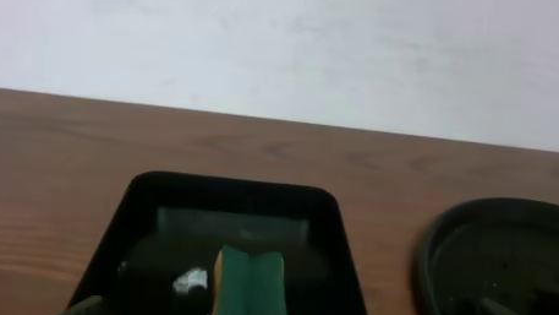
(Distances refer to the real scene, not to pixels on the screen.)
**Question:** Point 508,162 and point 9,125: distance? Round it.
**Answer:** Straight line: 69 cm.

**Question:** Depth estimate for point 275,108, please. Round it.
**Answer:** I'd say 62 cm.

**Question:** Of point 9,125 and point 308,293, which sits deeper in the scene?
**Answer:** It's point 9,125.

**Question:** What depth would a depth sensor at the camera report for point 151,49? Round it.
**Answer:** I'd say 57 cm.

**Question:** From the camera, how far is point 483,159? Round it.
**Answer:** Approximately 60 cm.

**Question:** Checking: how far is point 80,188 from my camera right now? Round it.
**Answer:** About 39 cm.

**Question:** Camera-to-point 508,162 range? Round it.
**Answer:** Roughly 61 cm.

